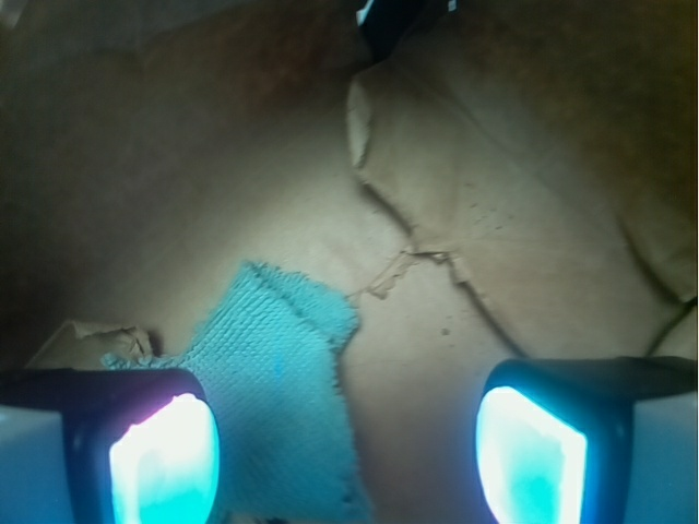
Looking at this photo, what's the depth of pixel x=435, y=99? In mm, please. In this image, the depth of pixel x=435, y=99 is roughly 153 mm.
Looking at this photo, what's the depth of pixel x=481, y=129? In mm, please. In this image, the depth of pixel x=481, y=129 is roughly 149 mm.
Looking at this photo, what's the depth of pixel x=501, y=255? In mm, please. In this image, the depth of pixel x=501, y=255 is roughly 136 mm.
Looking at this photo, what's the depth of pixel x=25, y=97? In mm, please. In this image, the depth of pixel x=25, y=97 is roughly 98 mm.
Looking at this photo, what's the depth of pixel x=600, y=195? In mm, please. In this image, the depth of pixel x=600, y=195 is roughly 131 mm.
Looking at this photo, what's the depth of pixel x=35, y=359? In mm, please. In this image, the depth of pixel x=35, y=359 is roughly 142 mm.
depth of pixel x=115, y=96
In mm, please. Looking through the camera, pixel x=115, y=96 is about 116 mm away.
